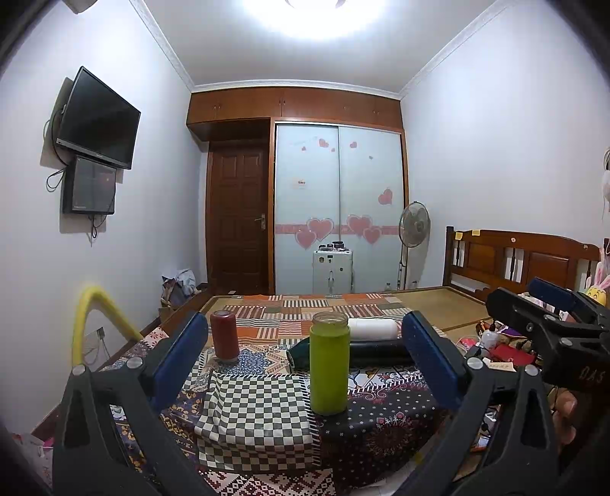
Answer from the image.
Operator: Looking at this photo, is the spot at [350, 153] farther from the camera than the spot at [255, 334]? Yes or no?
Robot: yes
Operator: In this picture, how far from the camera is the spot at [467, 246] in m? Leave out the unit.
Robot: 1.50
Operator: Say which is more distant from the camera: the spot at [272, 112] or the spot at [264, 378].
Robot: spot at [272, 112]
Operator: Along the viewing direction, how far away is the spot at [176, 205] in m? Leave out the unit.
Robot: 2.20
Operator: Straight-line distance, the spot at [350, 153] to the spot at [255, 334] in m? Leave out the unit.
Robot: 2.13
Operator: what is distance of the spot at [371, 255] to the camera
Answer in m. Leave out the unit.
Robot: 2.53
